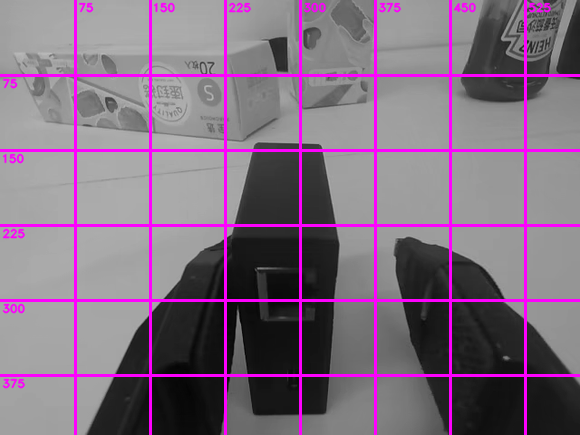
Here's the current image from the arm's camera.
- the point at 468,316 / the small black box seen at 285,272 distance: 3.6cm
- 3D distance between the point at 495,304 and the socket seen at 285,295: 4.1cm
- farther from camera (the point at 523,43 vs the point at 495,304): the point at 523,43
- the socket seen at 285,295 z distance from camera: 7.9cm
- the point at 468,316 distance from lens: 6.3cm
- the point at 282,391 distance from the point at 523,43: 34.2cm
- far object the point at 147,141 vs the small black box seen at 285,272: the point at 147,141
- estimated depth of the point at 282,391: 9.2cm
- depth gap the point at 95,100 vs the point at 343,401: 21.9cm
